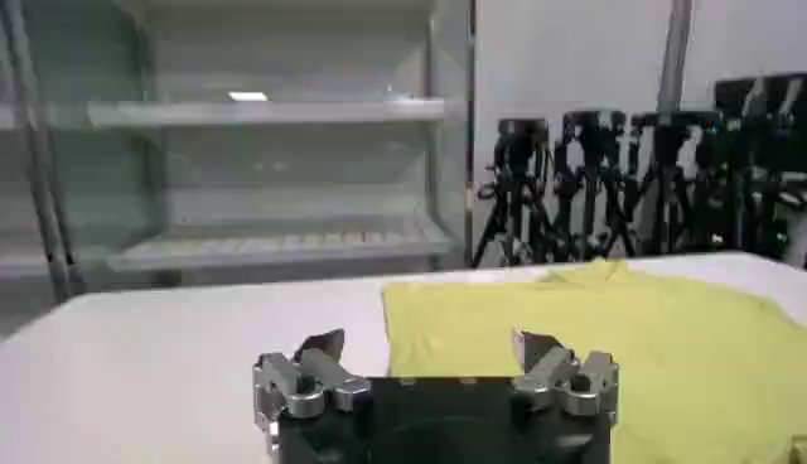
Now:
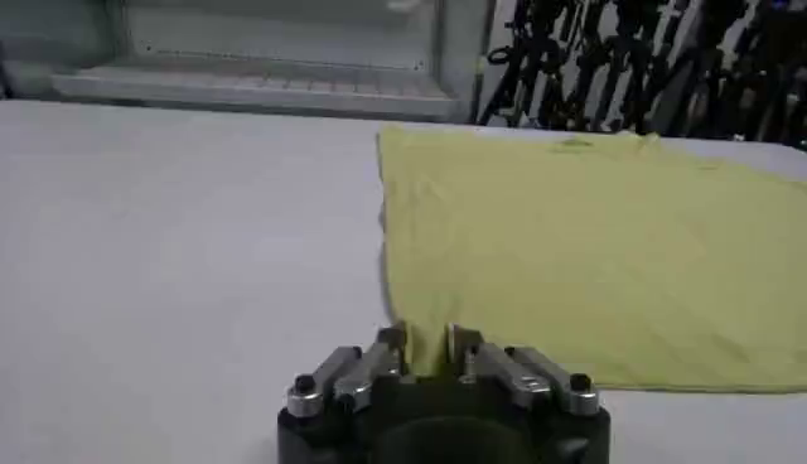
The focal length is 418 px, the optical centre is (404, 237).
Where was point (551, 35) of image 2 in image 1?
[528, 173]
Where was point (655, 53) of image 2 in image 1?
[623, 174]
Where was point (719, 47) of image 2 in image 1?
[678, 163]
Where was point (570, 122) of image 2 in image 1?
[560, 241]
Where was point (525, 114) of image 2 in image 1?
[517, 239]
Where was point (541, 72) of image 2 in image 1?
[524, 205]
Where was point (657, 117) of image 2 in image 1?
[640, 226]
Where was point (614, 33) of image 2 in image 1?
[582, 163]
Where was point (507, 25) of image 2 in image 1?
[489, 168]
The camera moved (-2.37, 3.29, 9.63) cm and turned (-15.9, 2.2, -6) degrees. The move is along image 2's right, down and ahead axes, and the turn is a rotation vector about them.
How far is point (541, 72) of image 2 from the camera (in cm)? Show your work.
Match in image 1: (524, 205)
Lens distortion: small
With the camera's turn undone = (524, 205) rotated by (15.9, -2.2, 6) degrees = (522, 97)
Shift in y = 97 - 72 = 25 px
Pixels from centre = 97 - 237 = -140 px
Depth = (focal length × move down - pixels from centre × move ahead) / shift = (418 × 3.29 - (-140) × 9.63) / 25 = (1375.22 - (-1348.2)) / 25 = 2723.42 / 25 = 108.9 cm
